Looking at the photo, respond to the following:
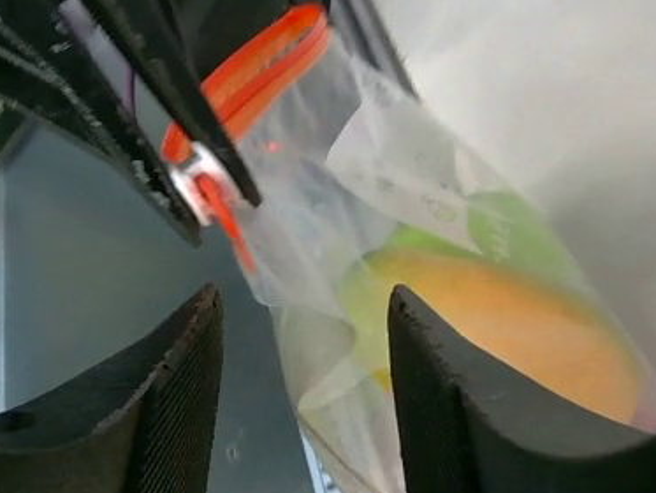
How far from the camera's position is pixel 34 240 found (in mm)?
700

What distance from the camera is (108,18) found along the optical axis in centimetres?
13.9

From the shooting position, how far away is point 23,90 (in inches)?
6.11

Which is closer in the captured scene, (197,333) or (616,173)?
(197,333)

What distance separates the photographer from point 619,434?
78 millimetres

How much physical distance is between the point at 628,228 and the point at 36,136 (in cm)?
64.1

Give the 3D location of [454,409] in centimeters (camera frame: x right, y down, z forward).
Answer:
(1.6, 2.0, 8.7)

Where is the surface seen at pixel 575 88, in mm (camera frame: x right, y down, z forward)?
(134, -85, 372)

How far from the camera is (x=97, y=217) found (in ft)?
2.088

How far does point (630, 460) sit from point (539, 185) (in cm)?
34.6

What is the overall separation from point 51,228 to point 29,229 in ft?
0.152

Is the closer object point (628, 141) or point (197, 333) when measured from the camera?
point (197, 333)

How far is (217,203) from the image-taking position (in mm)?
156

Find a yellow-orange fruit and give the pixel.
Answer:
(509,323)

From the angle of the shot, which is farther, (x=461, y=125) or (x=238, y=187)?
(x=461, y=125)

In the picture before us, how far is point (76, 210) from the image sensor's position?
2.172ft

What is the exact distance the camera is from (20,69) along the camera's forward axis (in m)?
0.150

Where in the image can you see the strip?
(259, 69)

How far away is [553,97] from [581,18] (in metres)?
0.047
